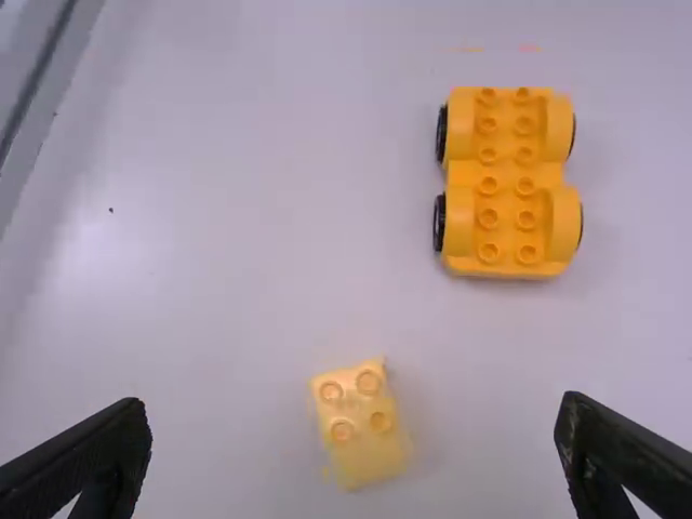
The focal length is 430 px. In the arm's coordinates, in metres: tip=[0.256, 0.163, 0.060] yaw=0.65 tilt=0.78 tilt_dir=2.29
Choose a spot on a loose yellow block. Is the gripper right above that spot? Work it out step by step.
Loose yellow block: at (361, 422)
Where the gripper would land: (365, 415)
Offset right in the image ≈ -0.002 m
Offset up in the image ≈ -0.002 m
Image right, in the arm's axes = (cos(yaw), sin(yaw)) = (cos(0.65), sin(0.65)) = (0.796, 0.605)
Image up, in the arm's axes = (-sin(yaw), cos(yaw)) = (-0.605, 0.796)
Move = offset right * image right + offset up * image up = -0.002 * (0.796, 0.605) + (-0.002) * (-0.605, 0.796) = (0.000, -0.003) m
Target = tip + move = (0.256, 0.163) + (0.000, -0.003) = (0.256, 0.160) m
Length of the move = sqrt(0.000^2 + (-0.003)^2) = 0.003 m
Lined up (within 0.02 m)? 0.003 < 0.02, so yes
